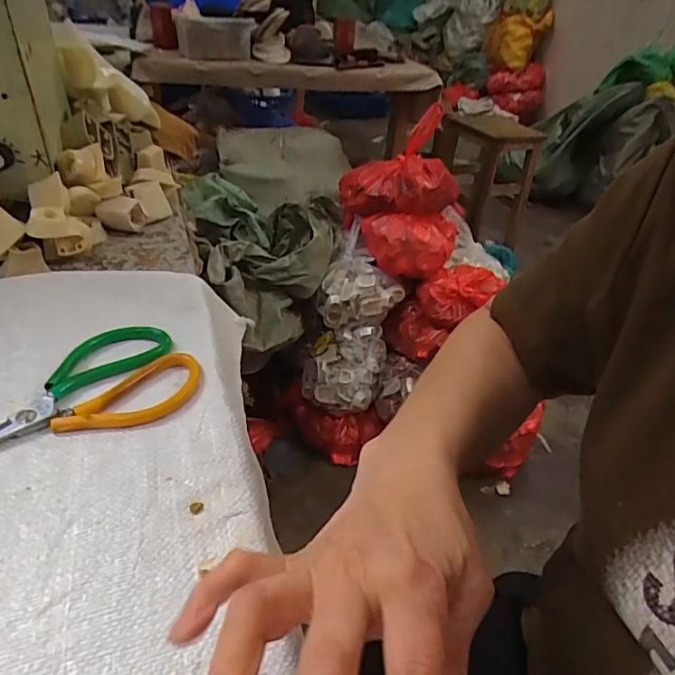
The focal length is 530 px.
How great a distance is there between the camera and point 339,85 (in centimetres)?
159.2

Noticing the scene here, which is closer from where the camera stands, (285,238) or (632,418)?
(632,418)

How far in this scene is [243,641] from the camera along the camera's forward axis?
17.7 centimetres

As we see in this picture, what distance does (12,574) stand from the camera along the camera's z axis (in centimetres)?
28.9

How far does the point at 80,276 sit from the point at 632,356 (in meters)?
0.459

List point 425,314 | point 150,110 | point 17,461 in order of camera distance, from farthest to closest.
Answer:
point 425,314 → point 150,110 → point 17,461

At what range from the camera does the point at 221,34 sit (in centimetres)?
136.6

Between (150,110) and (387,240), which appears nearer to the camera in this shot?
(150,110)

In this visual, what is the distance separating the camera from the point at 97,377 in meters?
0.403

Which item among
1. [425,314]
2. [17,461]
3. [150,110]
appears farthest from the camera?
[425,314]

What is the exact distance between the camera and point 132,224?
598mm

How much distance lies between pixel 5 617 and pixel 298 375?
110.9 cm

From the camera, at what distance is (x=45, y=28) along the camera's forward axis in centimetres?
59.9

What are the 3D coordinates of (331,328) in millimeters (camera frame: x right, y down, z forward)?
(-14, -20, 1259)

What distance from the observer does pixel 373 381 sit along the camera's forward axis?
125.3 cm

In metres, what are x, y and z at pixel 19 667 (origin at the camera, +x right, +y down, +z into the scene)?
(-0.153, 0.158, 0.254)

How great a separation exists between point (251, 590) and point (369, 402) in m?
1.083

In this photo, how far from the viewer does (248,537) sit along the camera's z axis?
0.316m

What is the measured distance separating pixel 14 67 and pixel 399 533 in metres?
0.535

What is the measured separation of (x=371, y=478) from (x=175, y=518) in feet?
0.455

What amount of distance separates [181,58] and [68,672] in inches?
53.12

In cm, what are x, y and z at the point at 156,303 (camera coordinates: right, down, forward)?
(-16.8, -3.2, 49.4)

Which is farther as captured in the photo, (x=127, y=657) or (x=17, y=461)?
(x=17, y=461)
